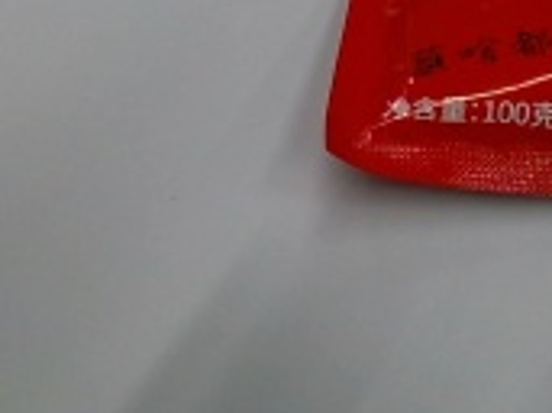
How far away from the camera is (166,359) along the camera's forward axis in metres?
0.148

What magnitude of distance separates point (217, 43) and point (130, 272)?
0.234ft

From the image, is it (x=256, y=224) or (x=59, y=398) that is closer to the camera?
(x=59, y=398)

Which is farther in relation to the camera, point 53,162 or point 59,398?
point 53,162

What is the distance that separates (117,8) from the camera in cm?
20.0

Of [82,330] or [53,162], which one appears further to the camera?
[53,162]

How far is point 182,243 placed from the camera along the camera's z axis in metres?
0.162

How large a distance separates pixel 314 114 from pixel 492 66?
4.4 cm

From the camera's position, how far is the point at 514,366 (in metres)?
0.148

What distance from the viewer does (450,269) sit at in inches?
6.24

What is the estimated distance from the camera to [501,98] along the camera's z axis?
0.523ft

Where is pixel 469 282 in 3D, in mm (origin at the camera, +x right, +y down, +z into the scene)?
(41, 16, 157)

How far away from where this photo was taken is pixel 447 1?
0.587 feet

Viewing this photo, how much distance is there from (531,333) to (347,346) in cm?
3.8

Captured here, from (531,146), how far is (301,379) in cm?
7.2

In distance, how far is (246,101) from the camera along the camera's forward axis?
0.182 metres

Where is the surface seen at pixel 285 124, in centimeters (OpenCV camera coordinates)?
(0.2, -2.1, 17.8)

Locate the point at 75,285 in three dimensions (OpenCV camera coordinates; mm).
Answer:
(-45, 18, 157)

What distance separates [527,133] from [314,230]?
0.170 ft

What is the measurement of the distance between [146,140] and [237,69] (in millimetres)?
32

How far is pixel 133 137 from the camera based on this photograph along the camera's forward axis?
17.7 centimetres
